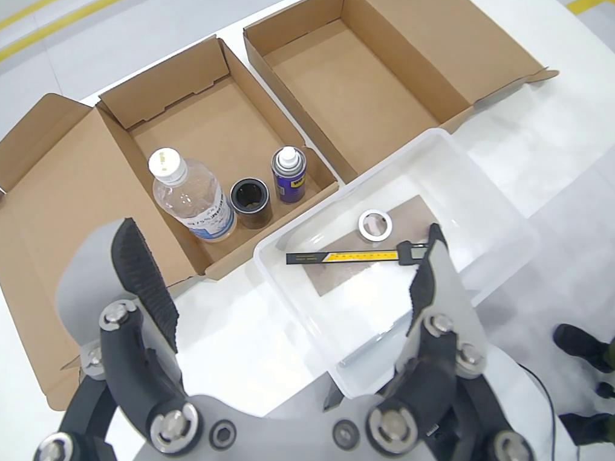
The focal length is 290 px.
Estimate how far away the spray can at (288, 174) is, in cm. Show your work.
Actual span ~ 4.0 cm
Opposite edges: (273, 174), (306, 174)
Span in pixels = 306 - 273 = 33 px
Depth = focal length * actual span / span in pixels = 290 * 4.0 / 33 = 35.2 cm
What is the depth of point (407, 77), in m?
0.489
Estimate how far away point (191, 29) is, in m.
1.611
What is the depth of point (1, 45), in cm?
157.7
